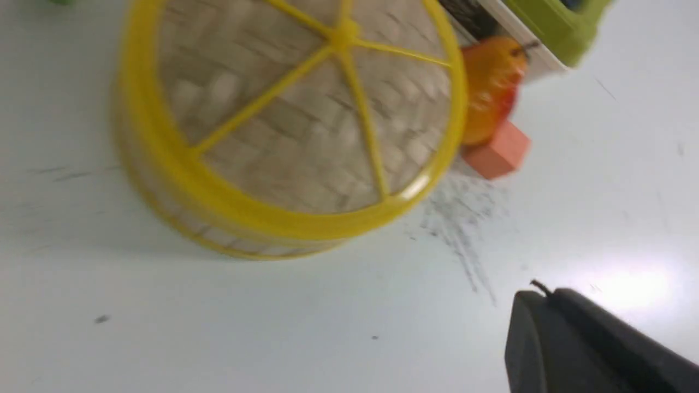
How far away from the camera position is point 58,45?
12.77 inches

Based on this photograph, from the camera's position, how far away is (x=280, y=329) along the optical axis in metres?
0.33

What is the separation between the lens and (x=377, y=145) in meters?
0.28

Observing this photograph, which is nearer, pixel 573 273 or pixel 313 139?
pixel 313 139

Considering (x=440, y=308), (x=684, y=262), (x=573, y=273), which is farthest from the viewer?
(x=684, y=262)

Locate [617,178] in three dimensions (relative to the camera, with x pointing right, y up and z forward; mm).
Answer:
(285, 26, 531)

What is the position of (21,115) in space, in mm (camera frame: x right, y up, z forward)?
(-202, 53, 302)

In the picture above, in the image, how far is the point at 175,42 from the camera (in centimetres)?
25.2

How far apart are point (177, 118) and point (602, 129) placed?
470 millimetres

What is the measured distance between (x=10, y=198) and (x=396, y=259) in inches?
10.12

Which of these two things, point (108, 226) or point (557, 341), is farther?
point (108, 226)

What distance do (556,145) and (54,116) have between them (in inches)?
17.24

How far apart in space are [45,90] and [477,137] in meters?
0.32

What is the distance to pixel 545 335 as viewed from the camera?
0.310ft

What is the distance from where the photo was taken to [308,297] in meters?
0.35

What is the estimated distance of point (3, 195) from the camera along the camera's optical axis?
0.28m

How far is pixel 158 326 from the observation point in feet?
0.98

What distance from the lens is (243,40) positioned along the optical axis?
26.4 centimetres

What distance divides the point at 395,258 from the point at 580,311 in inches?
11.15

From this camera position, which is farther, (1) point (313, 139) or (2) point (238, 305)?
(2) point (238, 305)

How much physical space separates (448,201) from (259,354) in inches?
7.93

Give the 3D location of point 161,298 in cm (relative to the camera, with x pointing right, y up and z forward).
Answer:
(-11.7, -5.9, 30.5)

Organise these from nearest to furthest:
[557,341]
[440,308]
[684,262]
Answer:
[557,341] < [440,308] < [684,262]
